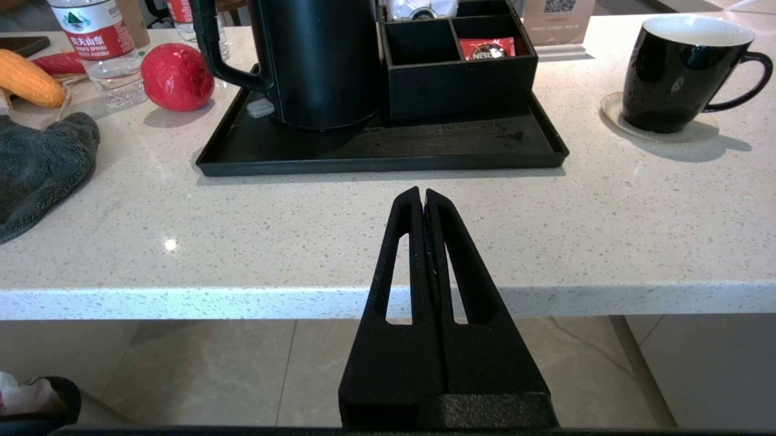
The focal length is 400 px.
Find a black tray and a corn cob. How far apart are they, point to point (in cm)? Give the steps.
Black tray: pixel (388, 151), depth ≈ 41.0 cm
Corn cob: pixel (28, 78), depth ≈ 48.7 cm
Gap across the image ≈ 46.0 cm
Depth gap = 48.7 - 41.0 = 7.7 cm
Total distance = √(gap across the image² + depth gap²) = √(46.0² + 7.7²) = 46.6 cm
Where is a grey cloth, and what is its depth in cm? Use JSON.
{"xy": [37, 164], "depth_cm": 37.5}
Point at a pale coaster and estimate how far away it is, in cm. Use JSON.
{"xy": [613, 112], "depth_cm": 45.2}
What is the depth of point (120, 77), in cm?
48.1
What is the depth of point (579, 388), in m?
1.058
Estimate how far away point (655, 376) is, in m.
0.997
